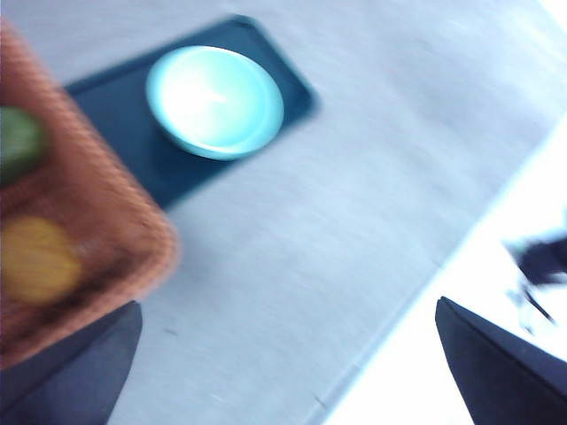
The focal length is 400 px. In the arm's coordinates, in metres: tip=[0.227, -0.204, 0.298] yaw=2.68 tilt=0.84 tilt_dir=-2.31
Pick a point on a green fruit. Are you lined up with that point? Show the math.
Green fruit: at (22, 150)
Where the gripper would land, going straight down: (202, 372)
Gap right in the picture ≈ -0.165 m
Gap up in the picture ≈ 0.161 m
Picture right, in the arm's axes = (cos(yaw), sin(yaw)) = (cos(2.68), sin(2.68)) = (-0.895, 0.445)
Picture up, in the arm's axes = (-sin(yaw), cos(yaw)) = (-0.445, -0.895)
Move = gap right · picture right + gap up · picture up = -0.165 · (-0.895, 0.445) + 0.161 · (-0.445, -0.895) = (0.076, -0.218) m
New position = tip + move = (0.227, -0.204) + (0.076, -0.218) = (0.303, -0.422) m
Length of the move = √(0.076² + (-0.218)²) = 0.231 m
Lined up (within 0.02 m)? 0.231 ≥ 0.02, so no
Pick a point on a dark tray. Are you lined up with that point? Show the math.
Dark tray: at (111, 96)
Where the gripper would land, going straight down: (202, 372)
Gap right in the picture ≈ -0.120 m
Gap up in the picture ≈ 0.269 m
Picture right, in the arm's axes = (cos(yaw), sin(yaw)) = (cos(2.68), sin(2.68)) = (-0.895, 0.445)
Picture up, in the arm's axes = (-sin(yaw), cos(yaw)) = (-0.445, -0.895)
Move = gap right · picture right + gap up · picture up = -0.120 · (-0.895, 0.445) + 0.269 · (-0.445, -0.895) = (-0.012, -0.294) m
New position = tip + move = (0.227, -0.204) + (-0.012, -0.294) = (0.215, -0.498) m
Length of the move = √((-0.012)² + (-0.294)²) = 0.294 m
Lined up (within 0.02 m)? 0.294 ≥ 0.02, so no
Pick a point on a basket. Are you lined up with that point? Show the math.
Basket: at (81, 188)
Where the gripper would land, going straight down: (202, 372)
Gap right in the picture ≈ -0.122 m
Gap up in the picture ≈ 0.148 m
Picture right, in the arm's axes = (cos(yaw), sin(yaw)) = (cos(2.68), sin(2.68)) = (-0.895, 0.445)
Picture up, in the arm's axes = (-sin(yaw), cos(yaw)) = (-0.445, -0.895)
Move = gap right · picture right + gap up · picture up = -0.122 · (-0.895, 0.445) + 0.148 · (-0.445, -0.895) = (0.043, -0.187) m
New position = tip + move = (0.227, -0.204) + (0.043, -0.187) = (0.270, -0.391) m
Length of the move = √(0.043² + (-0.187)²) = 0.192 m
Lined up (within 0.02 m)? 0.192 ≥ 0.02, so no
